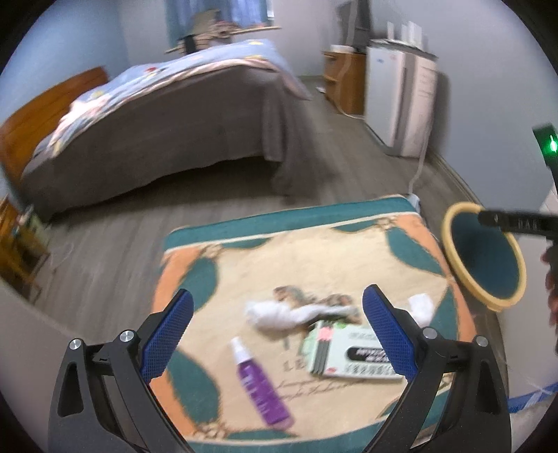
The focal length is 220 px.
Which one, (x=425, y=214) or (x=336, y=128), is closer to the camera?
(x=425, y=214)

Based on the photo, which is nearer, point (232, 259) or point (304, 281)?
point (304, 281)

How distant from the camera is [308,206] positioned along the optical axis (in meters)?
0.763

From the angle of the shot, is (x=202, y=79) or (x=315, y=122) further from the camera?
(x=315, y=122)

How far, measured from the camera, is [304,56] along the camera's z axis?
2278 millimetres

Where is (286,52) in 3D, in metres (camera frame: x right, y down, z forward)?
(0.094, -2.474, 2.230)

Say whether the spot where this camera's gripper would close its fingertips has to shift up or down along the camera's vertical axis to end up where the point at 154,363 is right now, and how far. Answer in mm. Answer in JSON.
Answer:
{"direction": "down", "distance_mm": 17}

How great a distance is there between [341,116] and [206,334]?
5.184 ft

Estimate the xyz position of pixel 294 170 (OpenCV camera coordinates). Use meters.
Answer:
(0.055, -0.228, 0.802)

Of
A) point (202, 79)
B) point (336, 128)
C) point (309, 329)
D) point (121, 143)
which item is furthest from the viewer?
point (336, 128)

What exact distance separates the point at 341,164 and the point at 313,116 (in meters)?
0.685

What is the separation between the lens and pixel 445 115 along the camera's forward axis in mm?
710

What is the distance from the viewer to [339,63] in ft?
3.683

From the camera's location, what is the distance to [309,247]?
1.172ft

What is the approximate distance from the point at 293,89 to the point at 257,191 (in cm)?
42.2

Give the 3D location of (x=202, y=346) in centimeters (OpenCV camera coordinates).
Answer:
(-10.9, 16.6, 26.0)

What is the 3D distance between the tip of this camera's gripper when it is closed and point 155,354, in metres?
0.084

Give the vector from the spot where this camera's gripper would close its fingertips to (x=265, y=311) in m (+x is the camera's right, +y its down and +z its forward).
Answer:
(-0.018, 0.068, 0.129)

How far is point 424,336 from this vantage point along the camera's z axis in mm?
61

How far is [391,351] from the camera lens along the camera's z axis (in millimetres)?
72

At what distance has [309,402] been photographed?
0.660 ft

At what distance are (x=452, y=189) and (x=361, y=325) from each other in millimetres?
944

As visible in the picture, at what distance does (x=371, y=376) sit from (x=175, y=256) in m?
0.365

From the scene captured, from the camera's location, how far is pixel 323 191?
2.667 feet

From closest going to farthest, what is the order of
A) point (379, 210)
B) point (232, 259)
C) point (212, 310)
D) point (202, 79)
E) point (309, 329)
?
point (309, 329) < point (212, 310) < point (232, 259) < point (379, 210) < point (202, 79)

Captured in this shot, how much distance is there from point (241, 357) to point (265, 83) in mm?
689

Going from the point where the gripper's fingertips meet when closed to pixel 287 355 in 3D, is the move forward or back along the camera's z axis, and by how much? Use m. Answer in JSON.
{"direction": "forward", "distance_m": 0.119}
